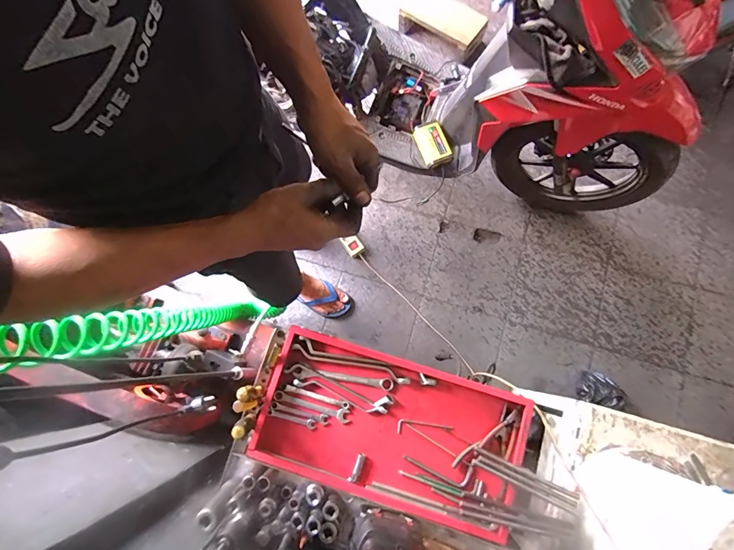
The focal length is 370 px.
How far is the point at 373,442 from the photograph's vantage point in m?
0.708

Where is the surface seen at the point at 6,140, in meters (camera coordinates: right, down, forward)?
(-0.389, -0.144, 0.394)

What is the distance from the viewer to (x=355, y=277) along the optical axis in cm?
130.7

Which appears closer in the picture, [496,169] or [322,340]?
[322,340]

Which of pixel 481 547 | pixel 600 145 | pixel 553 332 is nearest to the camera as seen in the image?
pixel 481 547

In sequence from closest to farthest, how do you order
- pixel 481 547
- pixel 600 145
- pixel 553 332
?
pixel 481 547 < pixel 600 145 < pixel 553 332

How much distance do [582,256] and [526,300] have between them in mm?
263

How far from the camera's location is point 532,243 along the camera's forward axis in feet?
4.388

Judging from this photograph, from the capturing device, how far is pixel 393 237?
4.414ft

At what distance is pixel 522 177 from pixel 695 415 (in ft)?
3.036

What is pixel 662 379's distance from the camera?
3.920ft

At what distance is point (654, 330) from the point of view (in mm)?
1236

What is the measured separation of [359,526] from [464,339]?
0.763 meters

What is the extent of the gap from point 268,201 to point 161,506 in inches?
21.44

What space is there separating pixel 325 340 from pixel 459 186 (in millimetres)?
915

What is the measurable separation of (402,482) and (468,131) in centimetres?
87.6

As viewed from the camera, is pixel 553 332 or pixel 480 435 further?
pixel 553 332

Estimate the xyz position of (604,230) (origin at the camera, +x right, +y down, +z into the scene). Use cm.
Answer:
(85.6, -15.9, 133.8)

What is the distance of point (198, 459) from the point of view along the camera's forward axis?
752 millimetres

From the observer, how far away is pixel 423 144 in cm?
107.6

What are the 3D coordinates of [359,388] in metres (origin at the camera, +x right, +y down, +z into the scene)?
(-0.015, 0.227, 0.727)

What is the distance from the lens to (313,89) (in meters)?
0.388

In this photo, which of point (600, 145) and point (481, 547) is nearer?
point (481, 547)
